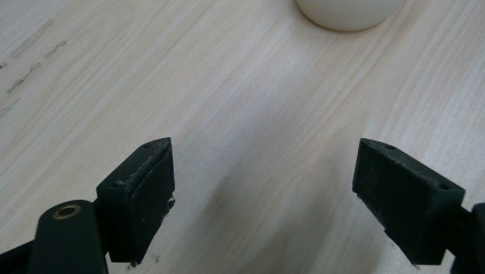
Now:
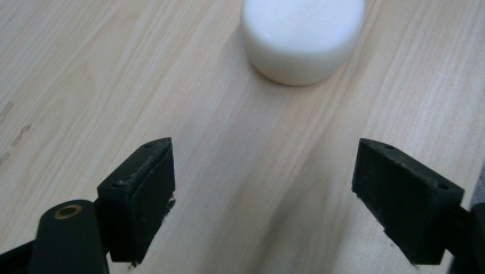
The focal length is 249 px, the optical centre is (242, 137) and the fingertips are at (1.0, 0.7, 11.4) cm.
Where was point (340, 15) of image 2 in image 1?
out of view
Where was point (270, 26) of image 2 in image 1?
out of view
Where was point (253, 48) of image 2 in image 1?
out of view
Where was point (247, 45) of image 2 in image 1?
out of view
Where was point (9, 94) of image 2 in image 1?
[52, 12]
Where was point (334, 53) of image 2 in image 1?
out of view
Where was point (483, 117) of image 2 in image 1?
out of view
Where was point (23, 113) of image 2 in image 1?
[61, 31]
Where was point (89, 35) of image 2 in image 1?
out of view
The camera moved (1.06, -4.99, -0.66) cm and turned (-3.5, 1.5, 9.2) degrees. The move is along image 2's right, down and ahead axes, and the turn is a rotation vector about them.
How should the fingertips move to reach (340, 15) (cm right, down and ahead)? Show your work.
Same point in image 1: out of view, so can't triangulate
Depth ≈ 12.2 cm
Right of the camera = (x - centre x) × depth / focal length = (340 - 242) × 12.2 / 249 = 4.8 cm
Down from the camera = (y - centre y) × depth / focal length = (15 - 137) × 12.2 / 249 = -6.0 cm
From the fingertips = (right, down, depth) - fingertips = (4.8, -6.0, 12.2) - (1.0, 0.7, 11.4) = (3.8, -6.7, 0.8) cm
If I closed now, would that point be between the fingertips? no
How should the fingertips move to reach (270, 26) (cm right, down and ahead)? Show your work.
Same point in image 1: out of view, so can't triangulate
Depth ≈ 12.5 cm
Right of the camera = (x - centre x) × depth / focal length = (270 - 242) × 12.5 / 249 = 1.4 cm
Down from the camera = (y - centre y) × depth / focal length = (26 - 137) × 12.5 / 249 = -5.6 cm
From the fingertips = (right, down, depth) - fingertips = (1.4, -5.6, 12.5) - (1.0, 0.7, 11.4) = (0.4, -6.3, 1.1) cm
If I closed now, would that point be between the fingertips? no
